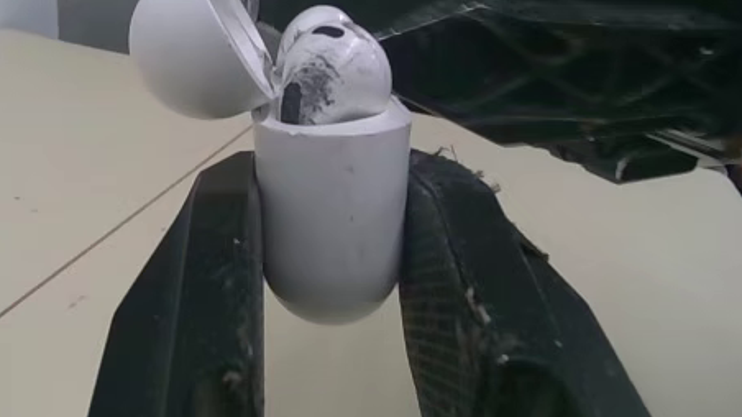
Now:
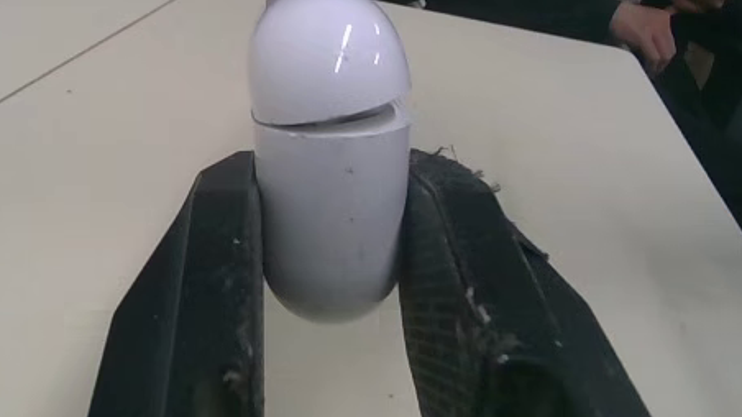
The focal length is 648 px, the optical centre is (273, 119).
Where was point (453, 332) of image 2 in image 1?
on the gripper
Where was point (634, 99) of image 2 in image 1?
[736, 232]
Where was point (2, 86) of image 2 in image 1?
[100, 225]
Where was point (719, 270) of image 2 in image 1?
out of view
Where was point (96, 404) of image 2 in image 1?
on the gripper
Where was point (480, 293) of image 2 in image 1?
on the gripper
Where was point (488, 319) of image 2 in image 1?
on the gripper
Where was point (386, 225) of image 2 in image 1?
on the gripper
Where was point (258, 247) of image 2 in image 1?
on the gripper
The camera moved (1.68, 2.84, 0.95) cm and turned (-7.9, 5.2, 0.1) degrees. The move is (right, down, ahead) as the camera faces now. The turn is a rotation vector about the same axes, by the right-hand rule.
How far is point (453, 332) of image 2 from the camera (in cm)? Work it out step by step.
Match in image 1: it moves with the camera, so can't triangulate
Depth by eye ~ 6.5 cm
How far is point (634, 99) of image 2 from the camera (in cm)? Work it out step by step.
Match in image 1: (736, 232)
Lens distortion: too large to triangulate
Depth by eye ~ 44.7 cm
